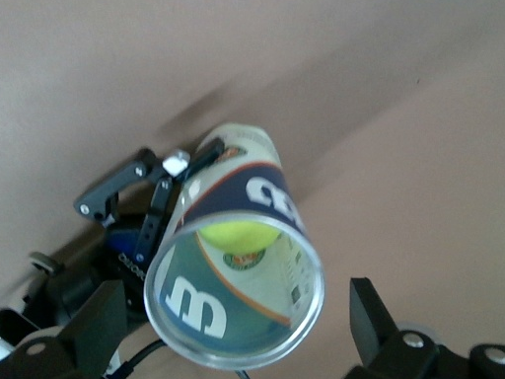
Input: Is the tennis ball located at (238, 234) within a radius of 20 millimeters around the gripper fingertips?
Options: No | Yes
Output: No
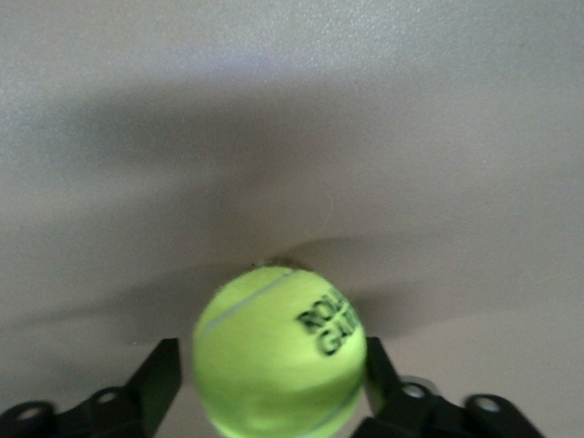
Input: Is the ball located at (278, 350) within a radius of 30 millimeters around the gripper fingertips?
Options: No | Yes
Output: No
